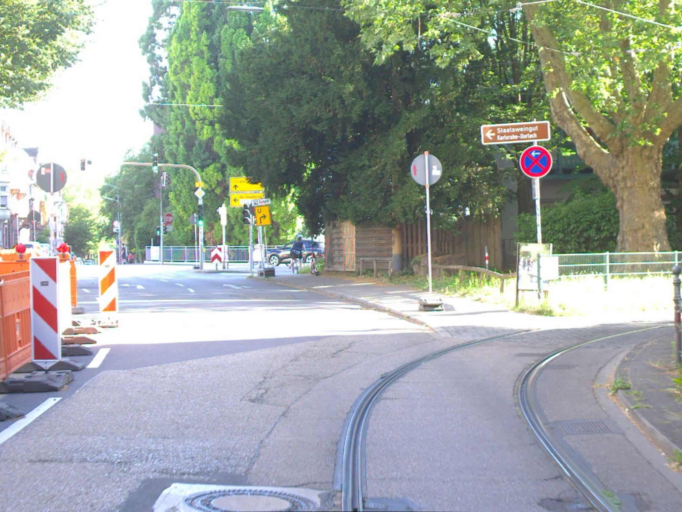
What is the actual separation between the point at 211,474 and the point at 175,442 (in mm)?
1582

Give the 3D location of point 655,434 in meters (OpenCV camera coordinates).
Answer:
(2.40, 1.35, 11.15)

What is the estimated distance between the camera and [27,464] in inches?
389

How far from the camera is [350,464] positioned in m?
10.2

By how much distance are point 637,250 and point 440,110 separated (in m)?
9.29

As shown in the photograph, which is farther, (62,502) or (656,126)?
(656,126)

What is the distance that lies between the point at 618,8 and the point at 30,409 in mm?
28697

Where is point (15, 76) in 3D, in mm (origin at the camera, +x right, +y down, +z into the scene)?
(-10402, -5705, 46660)

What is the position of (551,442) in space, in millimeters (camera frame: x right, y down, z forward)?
(1627, 1430, 11283)

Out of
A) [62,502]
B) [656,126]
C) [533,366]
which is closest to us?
[62,502]

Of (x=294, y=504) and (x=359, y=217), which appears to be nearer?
(x=294, y=504)

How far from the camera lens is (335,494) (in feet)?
29.3

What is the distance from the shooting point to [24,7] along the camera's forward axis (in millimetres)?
48081

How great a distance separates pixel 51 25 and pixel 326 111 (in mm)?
9121

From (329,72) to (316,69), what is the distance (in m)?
1.49

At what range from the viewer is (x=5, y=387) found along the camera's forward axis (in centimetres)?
1359

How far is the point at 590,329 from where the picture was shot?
23965mm

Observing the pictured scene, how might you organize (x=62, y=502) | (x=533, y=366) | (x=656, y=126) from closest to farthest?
1. (x=62, y=502)
2. (x=533, y=366)
3. (x=656, y=126)

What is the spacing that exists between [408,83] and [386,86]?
2.59ft

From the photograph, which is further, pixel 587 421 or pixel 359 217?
pixel 359 217

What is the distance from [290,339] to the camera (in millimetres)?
21665

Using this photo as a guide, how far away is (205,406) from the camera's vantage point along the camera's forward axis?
43.7 ft

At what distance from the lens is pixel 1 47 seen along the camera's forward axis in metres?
46.8
